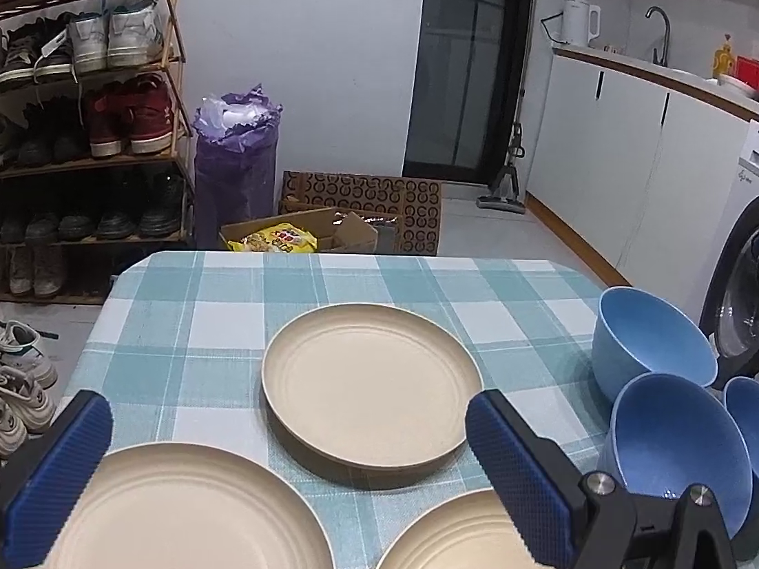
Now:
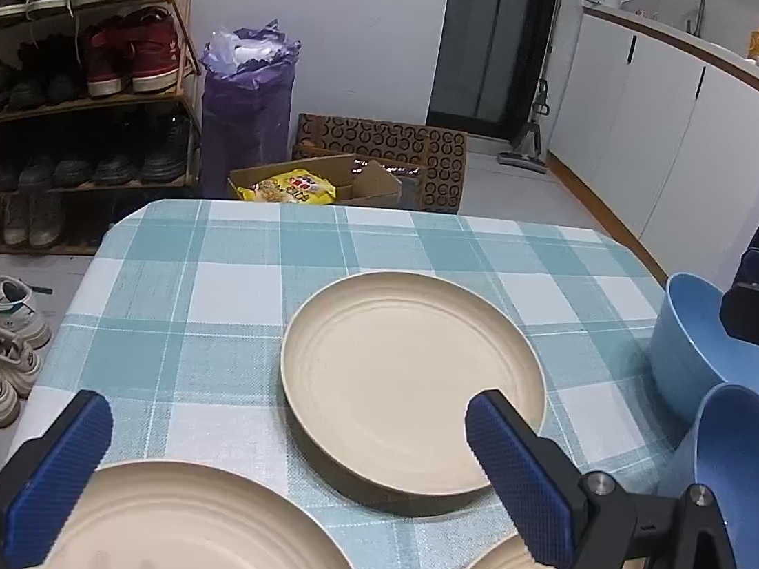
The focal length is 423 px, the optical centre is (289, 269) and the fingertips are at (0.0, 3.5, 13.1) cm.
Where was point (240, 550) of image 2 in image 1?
[229, 514]
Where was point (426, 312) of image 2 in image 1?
[383, 335]
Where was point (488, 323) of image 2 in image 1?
[437, 342]
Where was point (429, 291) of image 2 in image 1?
[386, 318]
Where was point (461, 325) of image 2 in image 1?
[412, 344]
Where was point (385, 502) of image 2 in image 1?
[347, 478]
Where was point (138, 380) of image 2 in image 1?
[148, 390]
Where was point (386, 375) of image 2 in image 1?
[349, 384]
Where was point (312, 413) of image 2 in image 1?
[288, 412]
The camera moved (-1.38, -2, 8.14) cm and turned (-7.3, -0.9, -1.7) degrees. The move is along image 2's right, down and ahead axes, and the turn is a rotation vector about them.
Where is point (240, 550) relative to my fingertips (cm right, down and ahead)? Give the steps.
In image 1: (229, 514)
Lens distortion: too large to triangulate
Estimated depth ≈ 19.0 cm
Right of the camera ≈ -2.6 cm
Down from the camera ≈ 15.1 cm
Offset = (right, down, depth) − fingertips = (-2.6, 15.1, 19.0) − (0.0, 3.5, 13.1) = (-2.6, 11.6, 5.9) cm
Is that point where the fingertips would close? no
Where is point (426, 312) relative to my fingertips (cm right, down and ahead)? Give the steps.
In image 1: (383, 335)
Lens distortion: too large to triangulate
Estimated depth ≈ 34.6 cm
Right of the camera ≈ 11.7 cm
Down from the camera ≈ 3.6 cm
Offset = (right, down, depth) − fingertips = (11.7, 3.6, 34.6) − (0.0, 3.5, 13.1) = (11.7, 0.1, 21.5) cm
Is that point where the fingertips would close? no
